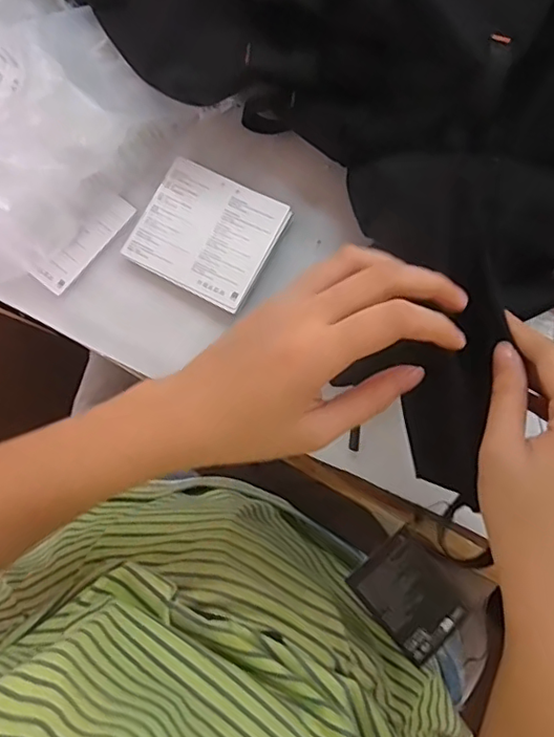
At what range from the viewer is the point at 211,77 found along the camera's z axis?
39.5 cm

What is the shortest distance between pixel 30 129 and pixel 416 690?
442 mm

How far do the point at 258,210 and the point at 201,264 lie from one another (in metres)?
0.061

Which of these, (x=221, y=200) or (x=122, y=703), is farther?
(x=221, y=200)

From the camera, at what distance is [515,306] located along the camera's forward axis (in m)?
0.416

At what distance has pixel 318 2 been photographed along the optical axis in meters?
0.359

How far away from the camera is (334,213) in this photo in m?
0.464

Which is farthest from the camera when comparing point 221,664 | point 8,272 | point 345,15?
point 8,272

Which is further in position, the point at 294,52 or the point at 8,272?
the point at 8,272

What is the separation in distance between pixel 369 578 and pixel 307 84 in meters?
0.325

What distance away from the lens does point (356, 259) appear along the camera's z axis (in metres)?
0.266

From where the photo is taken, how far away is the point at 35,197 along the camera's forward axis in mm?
418

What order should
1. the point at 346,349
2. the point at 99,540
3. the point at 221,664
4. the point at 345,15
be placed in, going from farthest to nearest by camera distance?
the point at 99,540, the point at 345,15, the point at 221,664, the point at 346,349

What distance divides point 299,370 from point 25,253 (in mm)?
287

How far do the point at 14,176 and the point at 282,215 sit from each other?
0.185 m

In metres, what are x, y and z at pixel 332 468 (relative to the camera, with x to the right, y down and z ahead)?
(0.041, 0.072, 0.436)

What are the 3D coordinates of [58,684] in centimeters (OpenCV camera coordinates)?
(-8.9, 12.9, 26.0)

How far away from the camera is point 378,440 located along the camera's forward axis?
1.357ft

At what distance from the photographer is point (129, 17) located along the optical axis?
16.68 inches

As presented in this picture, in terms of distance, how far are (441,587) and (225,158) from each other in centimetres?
35.7

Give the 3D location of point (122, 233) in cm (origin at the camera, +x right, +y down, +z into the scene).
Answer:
(-12.0, -10.7, 46.5)

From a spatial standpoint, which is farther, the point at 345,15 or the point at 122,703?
the point at 345,15

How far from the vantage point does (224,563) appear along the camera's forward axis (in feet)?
1.208
